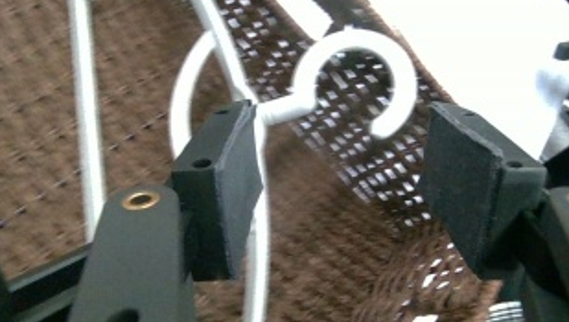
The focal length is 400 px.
- Determine whether the basket floor at pixel (2,89) or the spot at pixel (365,275) is closer to the camera.
= basket floor at pixel (2,89)
- I'd like the distance from the camera to the spot at pixel (290,289). (Unit: cm) Round it. Digits only.
= 26
- how far behind the spot at pixel (426,183), depth-wise, is the spot at pixel (382,151)? (Unit: cm) Round it. Digits only.
= 15
- Find the depth of the spot at pixel (452,190). (Unit: cm) Round it. Digits only.
= 10
- In three-dimensional space, how far apart are the basket floor at pixel (2,89) and the spot at pixel (382,151)? (Unit: cm) Round it. Digits only.
= 23
- How far does the camera sit from the spot at pixel (52,157)? (Unit: cm) Round it. Digits only.
= 24
- Please determine how far apart the spot at pixel (452,190) and the spot at pixel (365,275) are. (Unit: cm) Round it. Digits only.
= 20
